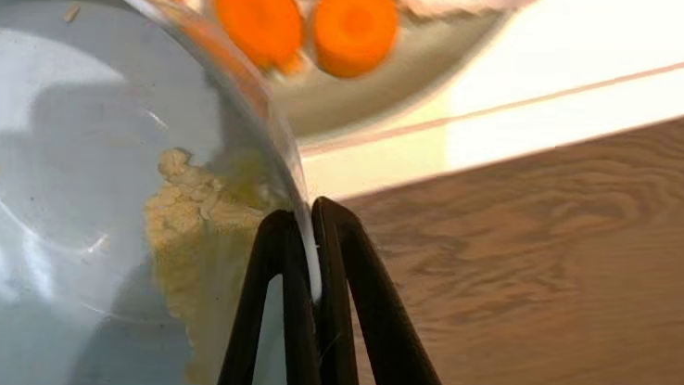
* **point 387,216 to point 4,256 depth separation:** 53.1 cm
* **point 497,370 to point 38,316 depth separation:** 59.2 cm
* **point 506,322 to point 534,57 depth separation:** 42.0 cm
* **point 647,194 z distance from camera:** 75.5 cm
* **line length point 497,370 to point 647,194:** 27.2 cm
